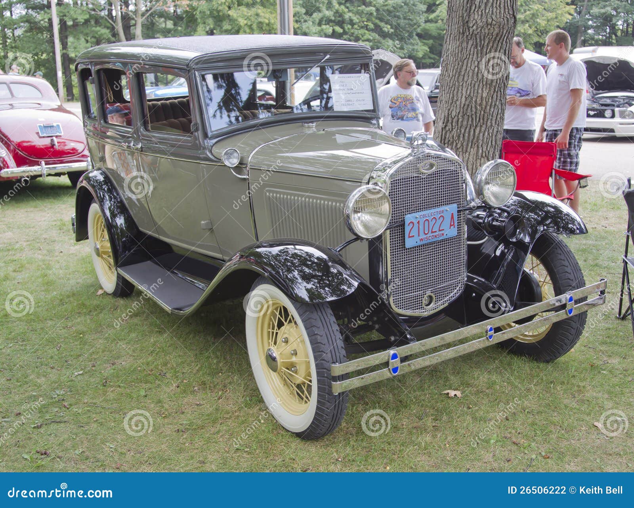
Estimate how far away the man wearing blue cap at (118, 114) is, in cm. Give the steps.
Endpoints: (106, 113), (128, 113)
Real size ≈ 17.0 cm
Size in the image = 128 - 106 = 22 px
Focal length ≈ 550 px
Distance from the camera = focal length * real size / size in the image = 550 * 17.0 / 22 = 425.0 cm
